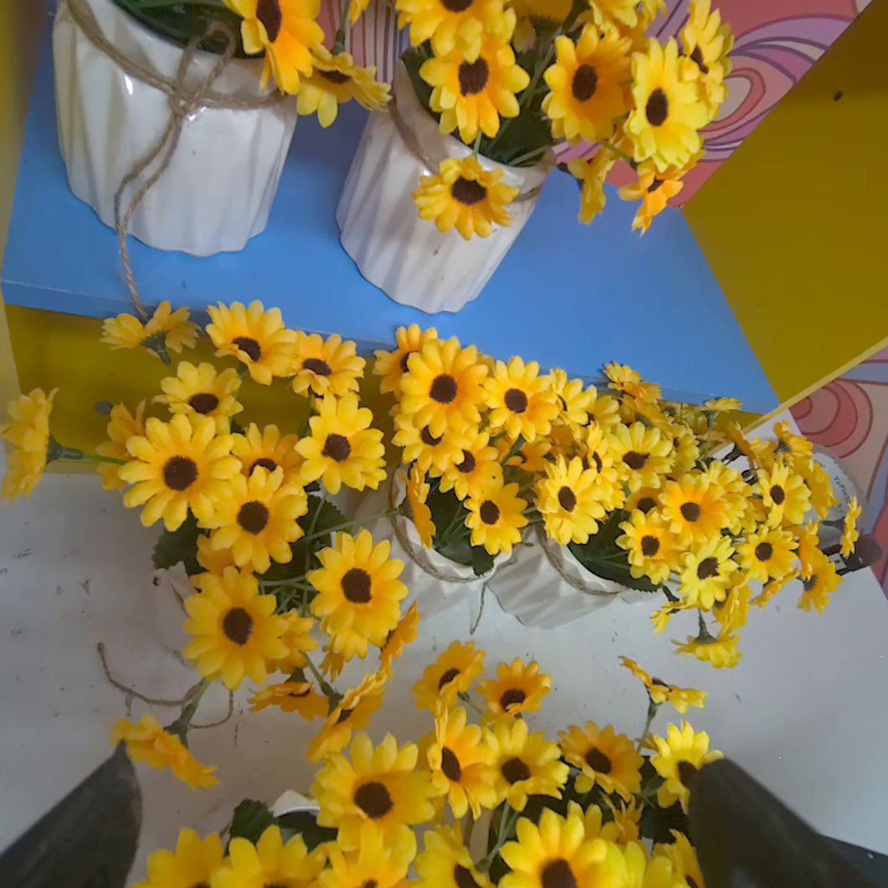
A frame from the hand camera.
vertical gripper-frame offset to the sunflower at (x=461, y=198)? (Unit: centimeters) up by 7.9 cm
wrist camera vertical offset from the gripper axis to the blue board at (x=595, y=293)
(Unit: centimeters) up by 1.7 cm
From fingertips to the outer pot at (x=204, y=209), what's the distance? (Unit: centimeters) ~22.0 cm
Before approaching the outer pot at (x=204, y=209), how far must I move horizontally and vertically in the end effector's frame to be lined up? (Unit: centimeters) left by 8.5 cm, up by 7.4 cm
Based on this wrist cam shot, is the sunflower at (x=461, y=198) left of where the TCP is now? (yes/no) no
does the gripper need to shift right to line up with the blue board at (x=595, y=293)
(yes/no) yes
